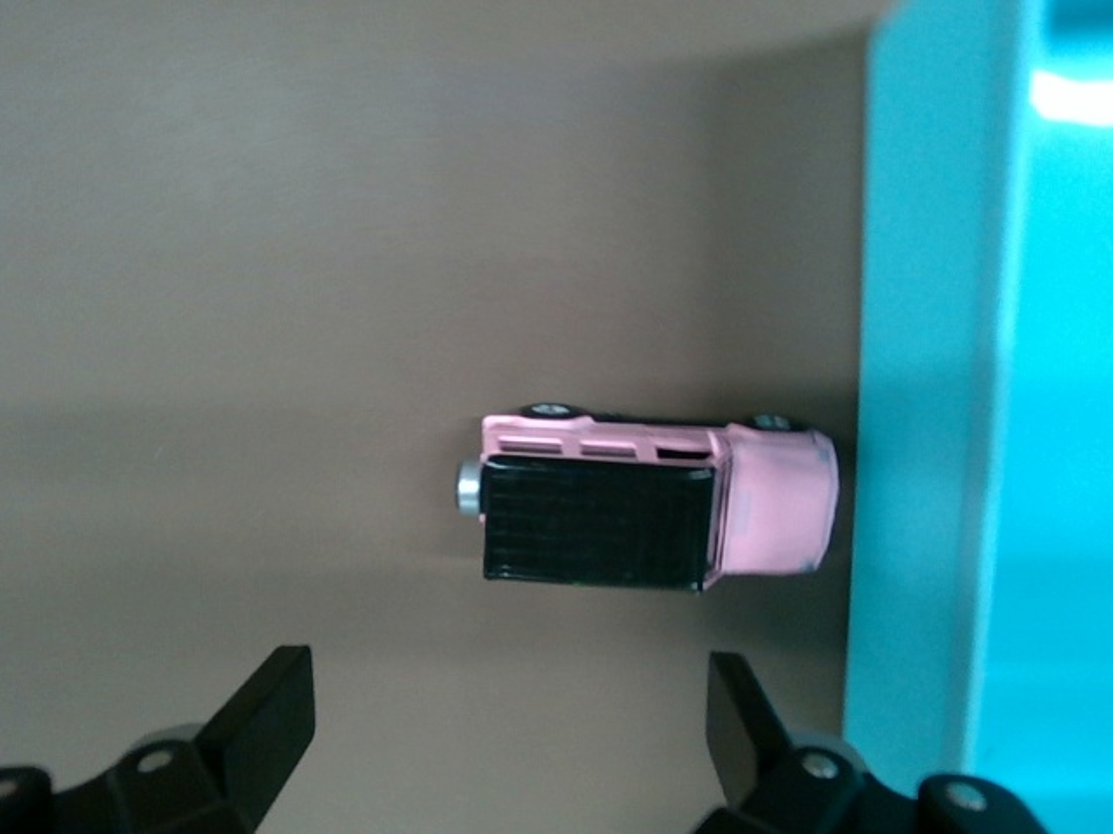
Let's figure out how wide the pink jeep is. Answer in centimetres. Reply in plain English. 5.1 centimetres, roughly.
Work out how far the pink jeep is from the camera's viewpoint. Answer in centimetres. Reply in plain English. Estimated at 20.0 centimetres.
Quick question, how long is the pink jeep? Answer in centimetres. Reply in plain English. Around 12.6 centimetres long.
